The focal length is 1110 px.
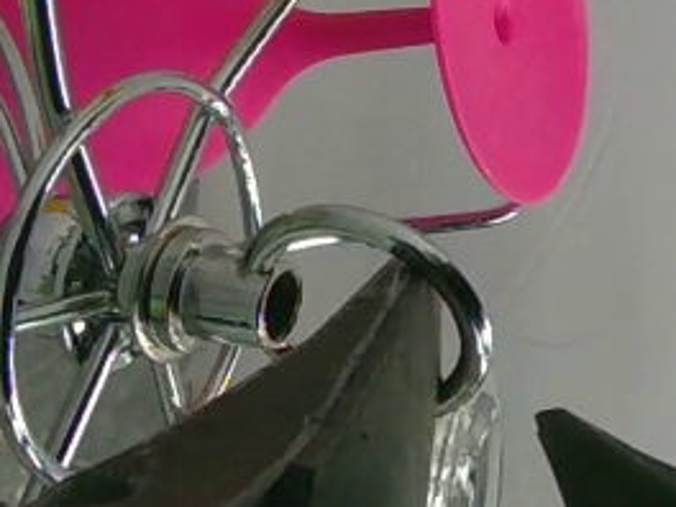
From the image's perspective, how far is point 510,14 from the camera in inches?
9.91

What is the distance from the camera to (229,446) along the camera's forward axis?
0.089 meters

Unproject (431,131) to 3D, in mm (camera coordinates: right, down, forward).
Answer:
(66, -85, 780)

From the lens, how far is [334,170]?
81.6cm

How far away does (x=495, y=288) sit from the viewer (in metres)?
0.783

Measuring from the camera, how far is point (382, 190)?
803mm

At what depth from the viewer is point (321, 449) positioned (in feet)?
0.284

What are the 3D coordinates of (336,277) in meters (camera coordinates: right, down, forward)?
(0.002, 0.015, 0.781)

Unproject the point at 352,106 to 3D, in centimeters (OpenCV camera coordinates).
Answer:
(1.1, -10.5, 80.2)

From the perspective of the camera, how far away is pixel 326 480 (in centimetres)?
8.2

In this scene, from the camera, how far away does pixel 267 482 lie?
0.079 meters

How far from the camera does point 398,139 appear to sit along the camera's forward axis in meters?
0.792
